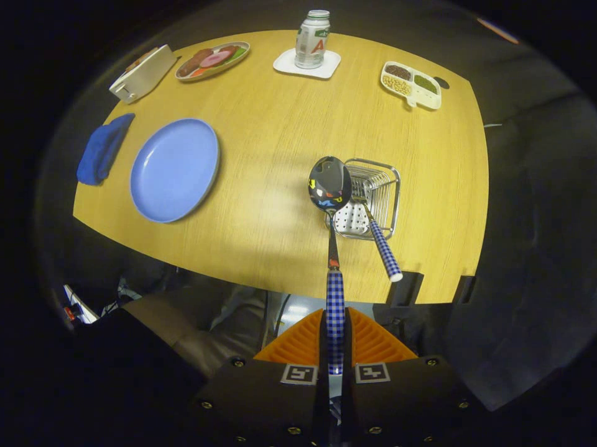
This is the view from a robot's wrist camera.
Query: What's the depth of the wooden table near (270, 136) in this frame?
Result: Around 0.327 meters.
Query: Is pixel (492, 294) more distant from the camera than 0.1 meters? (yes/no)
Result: Yes.
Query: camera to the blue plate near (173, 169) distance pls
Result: Around 0.321 meters.
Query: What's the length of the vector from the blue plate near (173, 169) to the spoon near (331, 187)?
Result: Around 0.324 meters.
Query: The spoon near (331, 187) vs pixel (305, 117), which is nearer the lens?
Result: The spoon near (331, 187).
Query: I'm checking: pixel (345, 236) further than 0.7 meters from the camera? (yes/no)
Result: No.
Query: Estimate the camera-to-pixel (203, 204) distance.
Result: Around 0.332 meters.
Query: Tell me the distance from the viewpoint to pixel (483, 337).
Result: Around 0.289 meters.
